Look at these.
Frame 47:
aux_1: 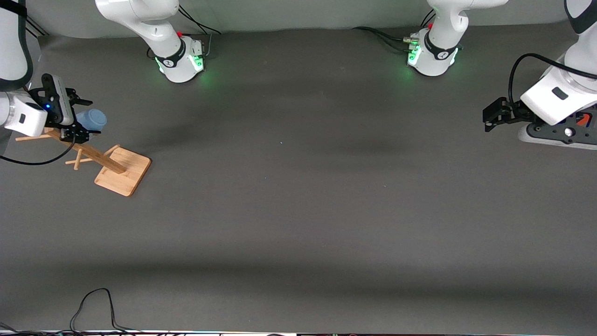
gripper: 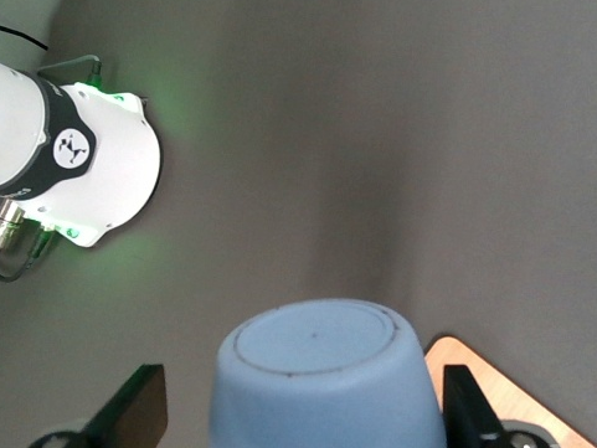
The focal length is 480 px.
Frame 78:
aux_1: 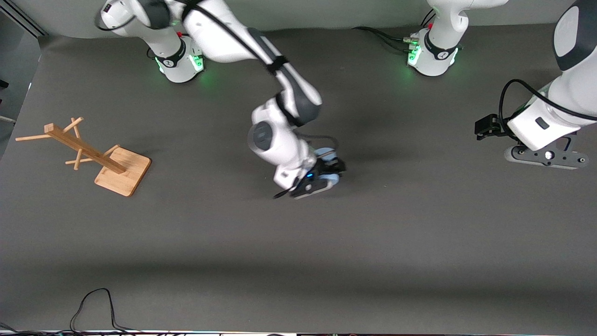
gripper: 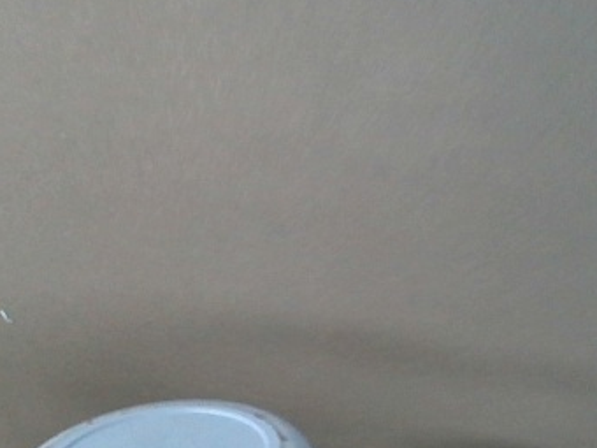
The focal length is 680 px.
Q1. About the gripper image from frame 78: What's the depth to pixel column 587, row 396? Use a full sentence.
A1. The range from the camera to pixel column 587, row 396 is 205 millimetres.

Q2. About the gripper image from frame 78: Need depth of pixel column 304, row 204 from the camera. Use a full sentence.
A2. In camera coordinates, pixel column 304, row 204 has a depth of 241 millimetres.

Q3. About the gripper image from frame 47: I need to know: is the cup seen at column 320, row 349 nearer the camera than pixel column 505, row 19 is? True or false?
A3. true

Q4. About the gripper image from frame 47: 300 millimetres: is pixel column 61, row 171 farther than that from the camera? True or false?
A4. true

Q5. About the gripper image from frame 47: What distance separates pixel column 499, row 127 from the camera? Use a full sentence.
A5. Pixel column 499, row 127 appears at a camera distance of 427 millimetres.

